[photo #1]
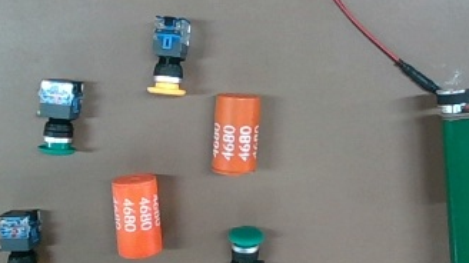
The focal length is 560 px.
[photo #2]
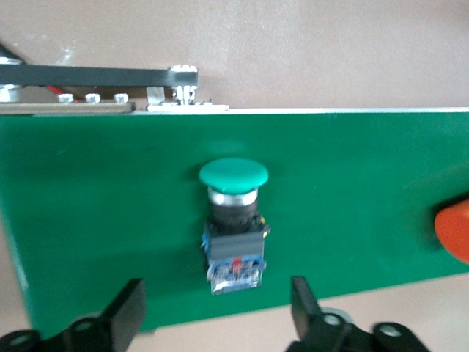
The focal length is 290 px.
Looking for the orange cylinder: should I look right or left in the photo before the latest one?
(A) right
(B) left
B
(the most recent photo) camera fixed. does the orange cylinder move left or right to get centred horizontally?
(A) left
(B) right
A
